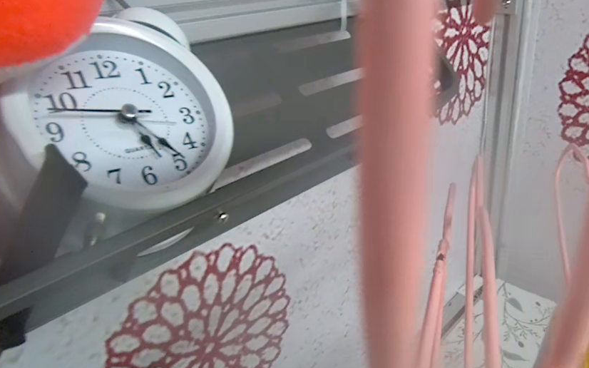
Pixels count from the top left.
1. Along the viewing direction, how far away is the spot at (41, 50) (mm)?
169 mm
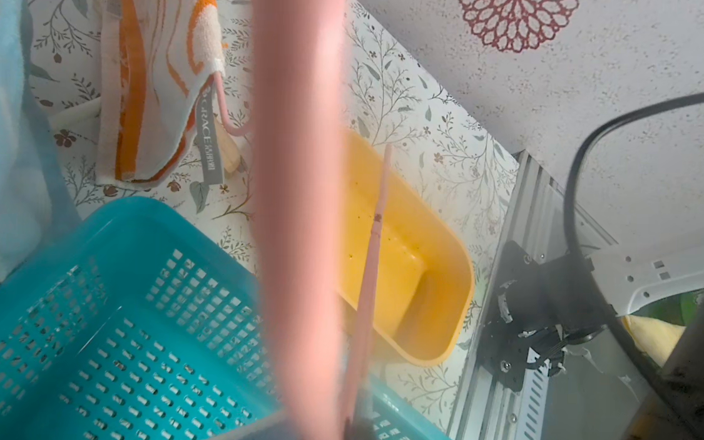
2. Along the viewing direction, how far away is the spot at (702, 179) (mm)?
678 mm
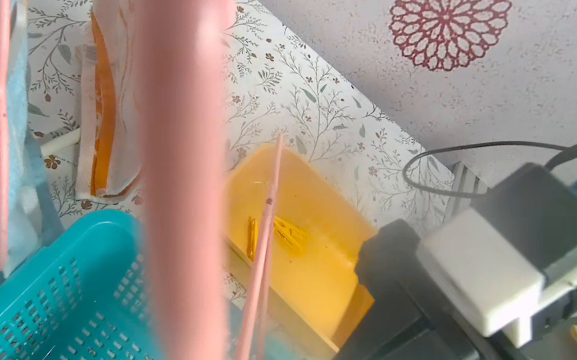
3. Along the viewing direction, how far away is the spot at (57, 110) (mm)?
428 mm
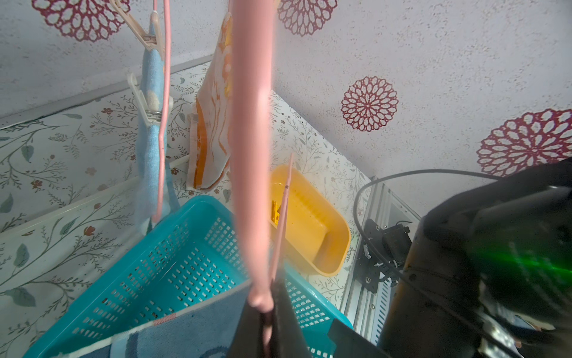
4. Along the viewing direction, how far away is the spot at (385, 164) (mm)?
746 mm
